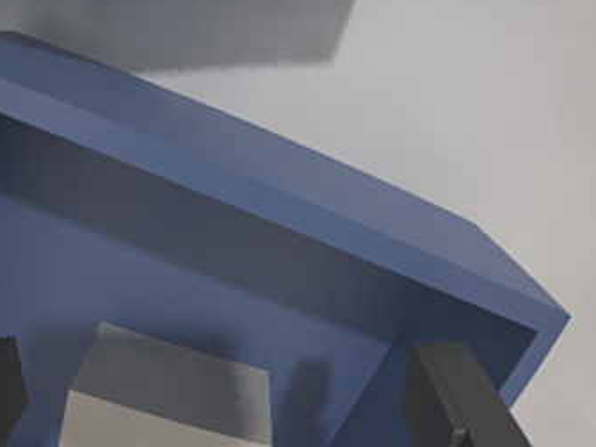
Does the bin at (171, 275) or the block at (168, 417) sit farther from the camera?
Of the bin at (171, 275) and the block at (168, 417), the one sitting further away is the bin.
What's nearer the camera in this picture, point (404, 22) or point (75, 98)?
Comparing point (404, 22) and point (75, 98), the smaller distance from the camera belongs to point (75, 98).
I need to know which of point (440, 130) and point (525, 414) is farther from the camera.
Measured from the camera, the farther of point (440, 130) and point (525, 414) is point (525, 414).
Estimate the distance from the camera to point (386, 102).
The scene depth at point (386, 102) is 174 mm.
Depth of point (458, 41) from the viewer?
Looking through the camera, point (458, 41) is about 169 mm away.
